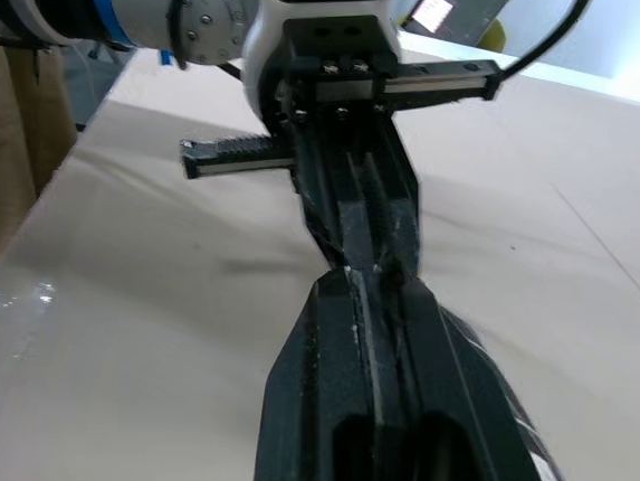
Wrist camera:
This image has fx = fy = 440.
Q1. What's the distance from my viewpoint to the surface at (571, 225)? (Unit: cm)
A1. The camera is 34.1 cm from the surface at (571, 225).

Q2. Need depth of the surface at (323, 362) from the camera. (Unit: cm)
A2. That's 6.4 cm.

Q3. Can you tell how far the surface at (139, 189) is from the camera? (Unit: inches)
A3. That's 10.2 in.

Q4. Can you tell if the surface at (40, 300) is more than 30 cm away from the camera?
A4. no

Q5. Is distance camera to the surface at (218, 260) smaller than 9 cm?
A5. no

